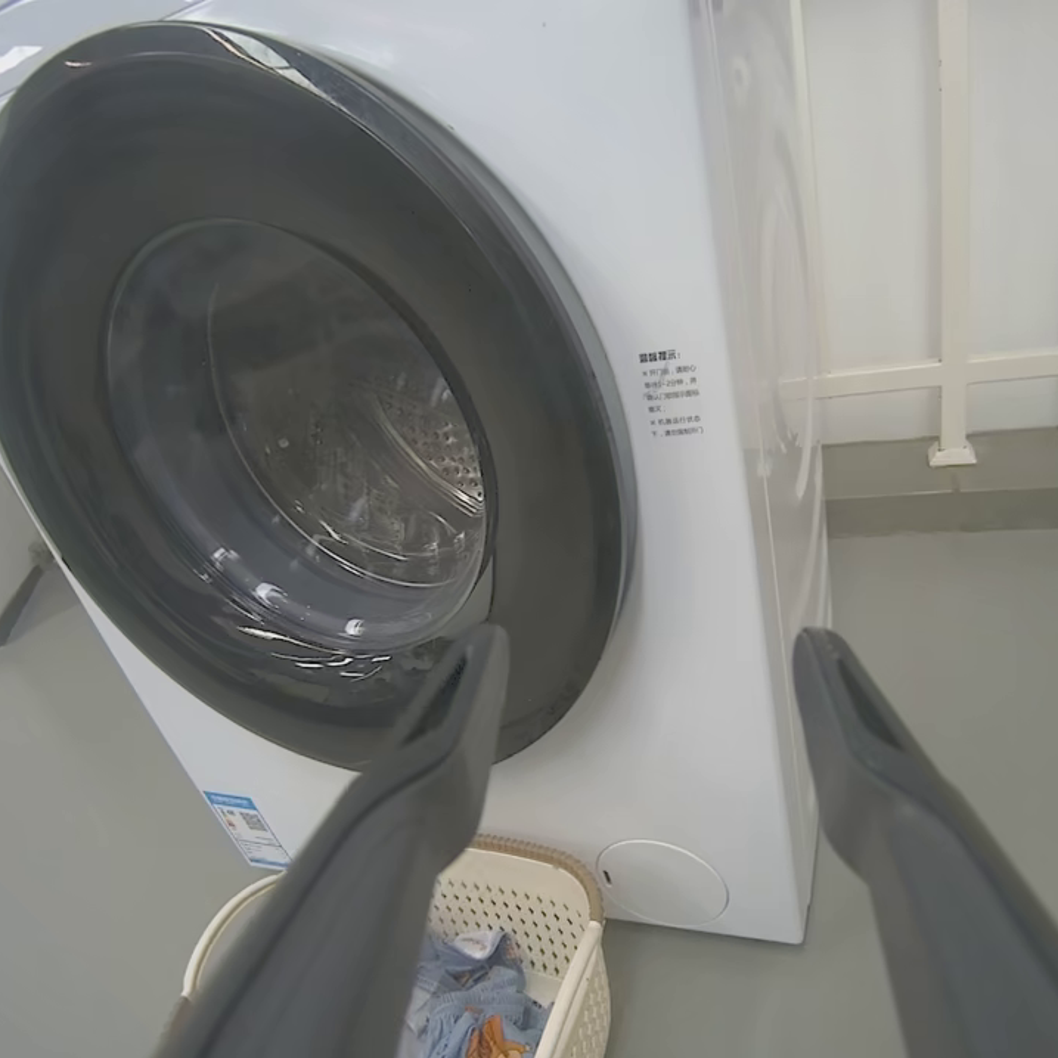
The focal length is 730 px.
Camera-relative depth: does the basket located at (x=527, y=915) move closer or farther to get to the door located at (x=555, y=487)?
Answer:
closer
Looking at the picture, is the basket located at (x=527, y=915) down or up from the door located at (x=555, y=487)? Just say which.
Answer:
down
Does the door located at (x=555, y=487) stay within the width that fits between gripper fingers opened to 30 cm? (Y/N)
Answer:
N
